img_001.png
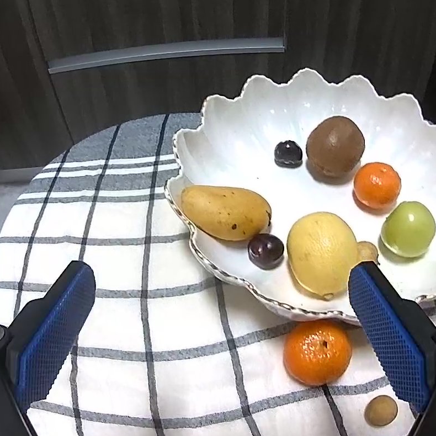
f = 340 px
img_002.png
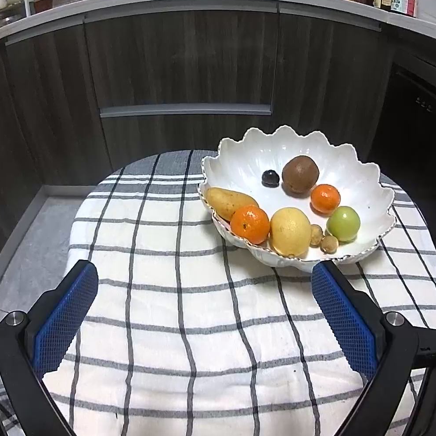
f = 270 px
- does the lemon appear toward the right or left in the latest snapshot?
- Right.
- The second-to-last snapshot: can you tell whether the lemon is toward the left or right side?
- Right.
